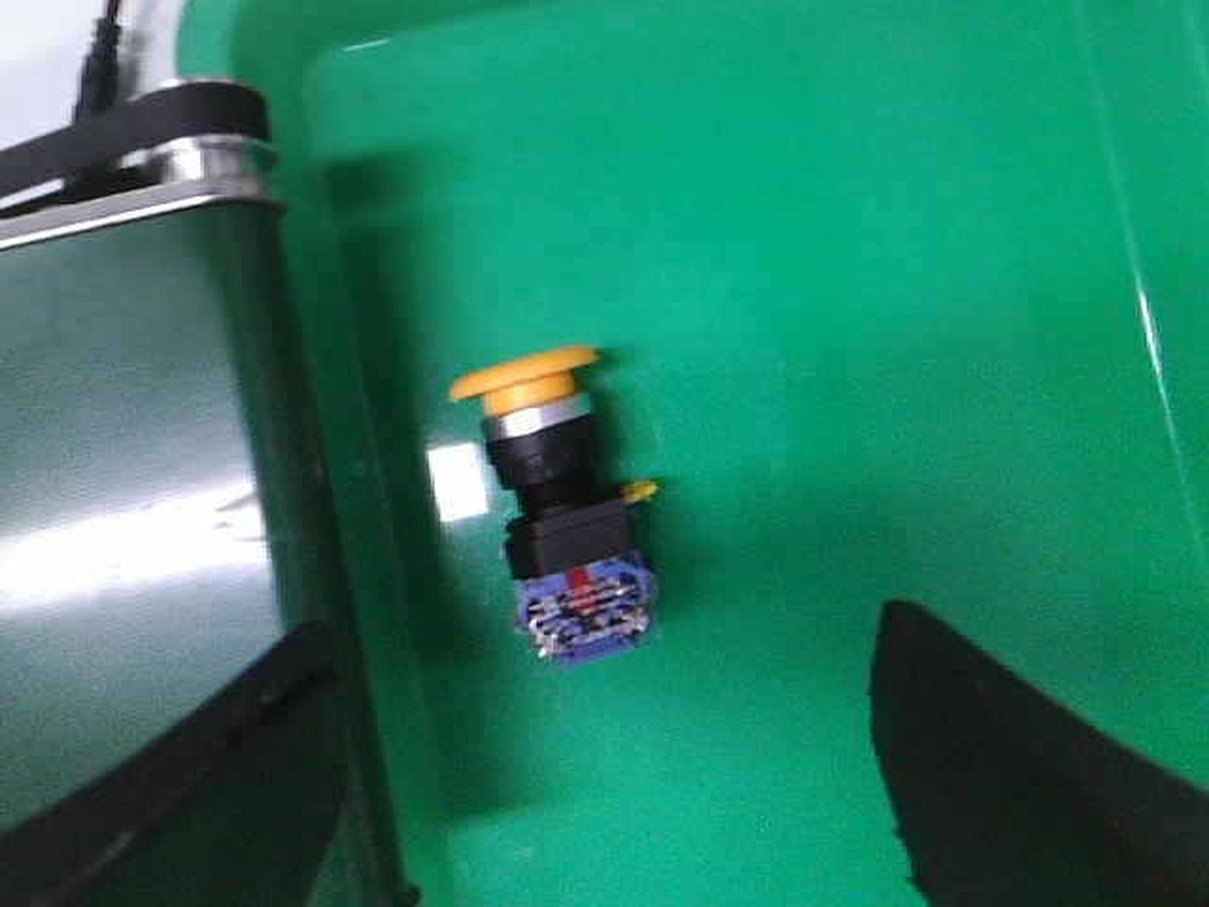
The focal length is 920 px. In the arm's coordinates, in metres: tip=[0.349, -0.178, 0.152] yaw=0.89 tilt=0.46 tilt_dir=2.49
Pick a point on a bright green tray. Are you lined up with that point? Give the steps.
Bright green tray: at (879, 250)
Going straight down, the gripper lands at: (621, 609)
Gap right in the picture ≈ 0.074 m
Gap up in the picture ≈ 0.093 m
Picture right, in the arm's axes = (cos(yaw), sin(yaw)) = (cos(0.89), sin(0.89)) = (0.629, 0.777)
Picture up, in the arm's axes = (-sin(yaw), cos(yaw)) = (-0.777, 0.629)
Move = gap right · picture right + gap up · picture up = 0.074 · (0.629, 0.777) + 0.093 · (-0.777, 0.629) = (-0.026, 0.116) m
Target = tip + move = (0.349, -0.178) + (-0.026, 0.116) = (0.323, -0.062) m
Length of the move = √((-0.026)² + 0.116²) = 0.119 m
Lined up (within 0.02 m)? 0.119 ≥ 0.02, so no
